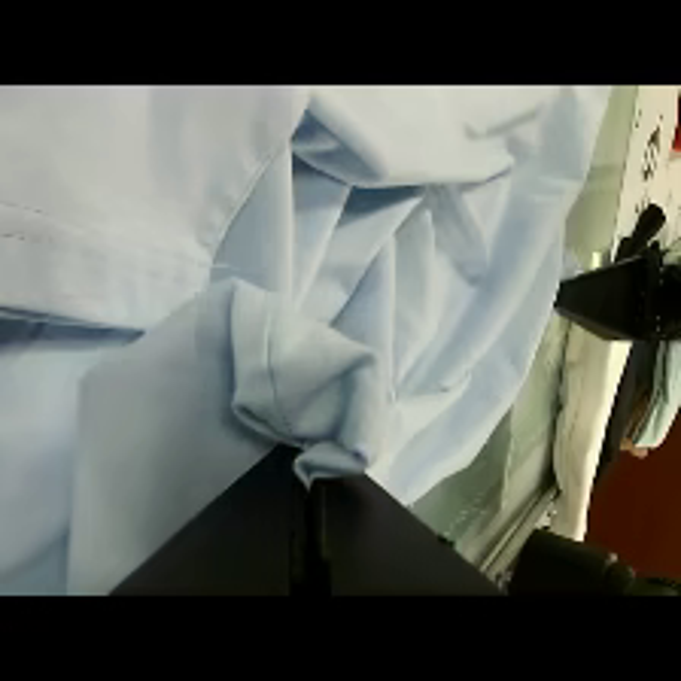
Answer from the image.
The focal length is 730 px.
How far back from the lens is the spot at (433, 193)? I'd say 37.8 cm.
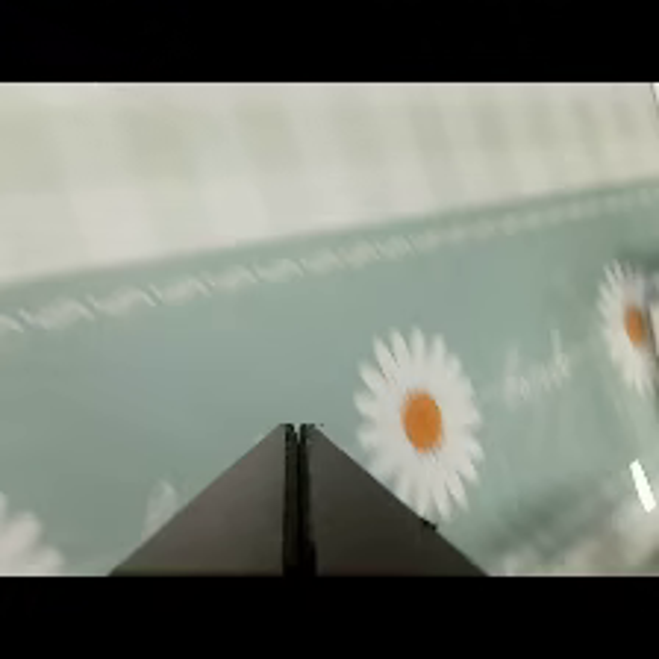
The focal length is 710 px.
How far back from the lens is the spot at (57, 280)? I'd say 34.7 cm.
